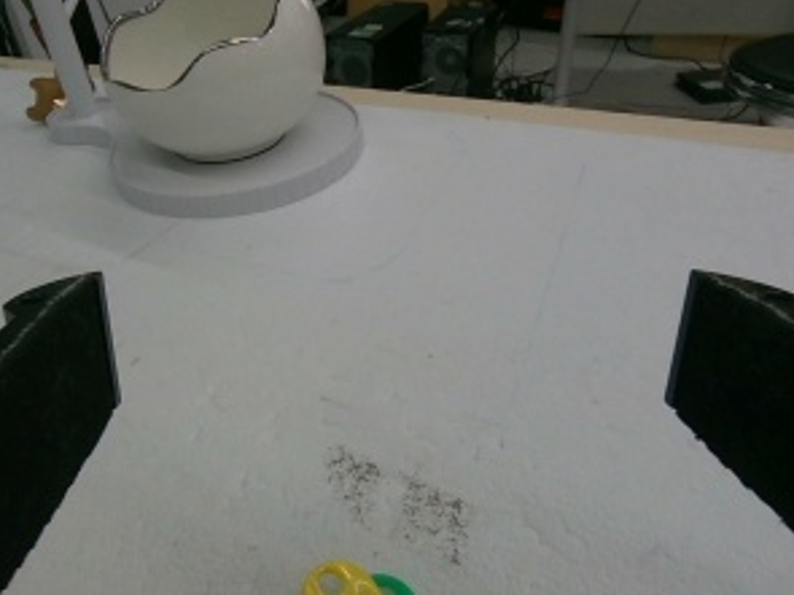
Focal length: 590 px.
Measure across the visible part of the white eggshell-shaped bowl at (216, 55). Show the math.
Actual size ≈ 12.2 cm
Edge pixels: (130, 126), (310, 3)
Size in pixels = √((310 − 130)² + (126 − 3)²) = 218 px
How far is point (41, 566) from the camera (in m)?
0.18
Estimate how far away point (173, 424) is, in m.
0.22
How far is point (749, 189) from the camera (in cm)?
30.6
